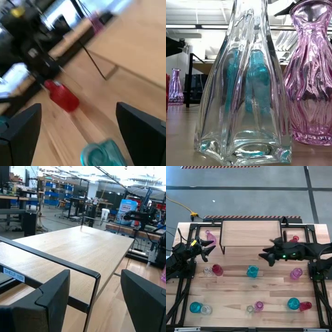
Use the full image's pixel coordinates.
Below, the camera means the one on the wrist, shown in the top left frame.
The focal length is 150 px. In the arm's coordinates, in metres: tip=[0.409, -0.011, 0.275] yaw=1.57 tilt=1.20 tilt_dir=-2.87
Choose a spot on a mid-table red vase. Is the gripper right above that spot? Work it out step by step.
Mid-table red vase: at (62, 97)
Going straight down, the gripper lands at: (135, 158)
Gap right in the picture ≈ -0.161 m
Gap up in the picture ≈ 0.208 m
Picture right, in the arm's axes = (cos(yaw), sin(yaw)) = (cos(1.57), sin(1.57)) = (0.001, 1.000)
Picture up, in the arm's axes = (-sin(yaw), cos(yaw)) = (-1.000, 0.001)
Move = gap right · picture right + gap up · picture up = -0.161 · (0.001, 1.000) + 0.208 · (-1.000, 0.001) = (-0.208, -0.161) m
Target = tip + move = (0.409, -0.011) + (-0.208, -0.161) = (0.201, -0.172) m
Length of the move = √((-0.208)² + (-0.161)²) = 0.263 m
Lined up (within 0.02 m)? 0.263 ≥ 0.02, so no
